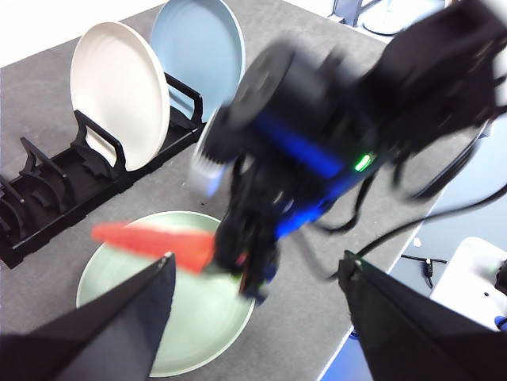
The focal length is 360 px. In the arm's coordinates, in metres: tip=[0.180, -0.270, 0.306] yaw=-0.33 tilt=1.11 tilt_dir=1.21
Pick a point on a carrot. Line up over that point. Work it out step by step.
Carrot: pixel (154, 242)
Spot straight below the gripper: below the image
Offset right in the image ≈ -0.079 m
Offset up in the image ≈ 0.100 m
Image right, in the arm's axes = (cos(yaw), sin(yaw)) = (cos(-0.33), sin(-0.33)) = (0.946, -0.324)
Image up, in the arm's axes = (-sin(yaw), cos(yaw)) = (0.324, 0.946)
Move = offset right × image right + offset up × image up = -0.079 × (0.946, -0.324) + 0.100 × (0.324, 0.946) = (-0.042, 0.120) m
New position = tip + move = (0.180, -0.270) + (-0.042, 0.120) = (0.138, -0.150) m
Distance to move = √((-0.042)² + 0.120²) = 0.127 m
Lined up before the move (within 0.02 m)? 0.127 ≥ 0.02, so no
